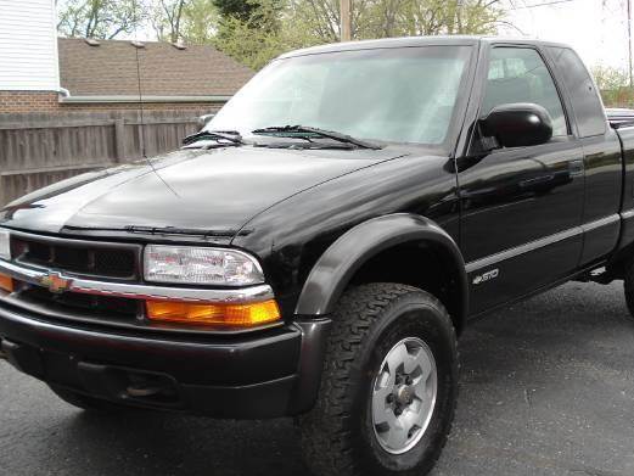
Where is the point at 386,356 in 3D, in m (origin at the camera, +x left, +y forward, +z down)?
(-0.26, 3.01, 0.45)

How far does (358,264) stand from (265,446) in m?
1.22

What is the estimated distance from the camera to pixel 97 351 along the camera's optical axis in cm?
275

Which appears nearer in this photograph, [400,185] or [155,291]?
[155,291]

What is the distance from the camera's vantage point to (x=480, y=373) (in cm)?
461

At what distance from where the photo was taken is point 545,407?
4.05m

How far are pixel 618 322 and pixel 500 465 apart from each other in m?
2.63

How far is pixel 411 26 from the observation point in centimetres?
3298

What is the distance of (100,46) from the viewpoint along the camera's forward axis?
26983 mm

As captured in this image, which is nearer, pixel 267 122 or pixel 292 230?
pixel 292 230

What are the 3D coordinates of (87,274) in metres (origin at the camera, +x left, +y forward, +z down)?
(0.83, 2.88, 0.13)

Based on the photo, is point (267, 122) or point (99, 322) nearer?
point (99, 322)

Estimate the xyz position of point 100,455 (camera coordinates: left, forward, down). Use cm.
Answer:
(98, 361, 99)

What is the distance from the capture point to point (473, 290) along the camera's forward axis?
12.0 ft

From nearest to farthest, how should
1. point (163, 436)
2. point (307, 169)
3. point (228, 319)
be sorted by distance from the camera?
point (228, 319) → point (307, 169) → point (163, 436)

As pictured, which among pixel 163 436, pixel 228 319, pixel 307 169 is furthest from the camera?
pixel 163 436

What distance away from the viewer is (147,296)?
2.69 metres

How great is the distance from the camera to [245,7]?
4023 cm

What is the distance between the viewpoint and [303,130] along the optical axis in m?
3.81

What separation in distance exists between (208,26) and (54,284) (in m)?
49.1

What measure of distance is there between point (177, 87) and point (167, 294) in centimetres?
2475

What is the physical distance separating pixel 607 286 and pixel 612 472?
12.1ft

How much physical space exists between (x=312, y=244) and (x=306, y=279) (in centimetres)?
13
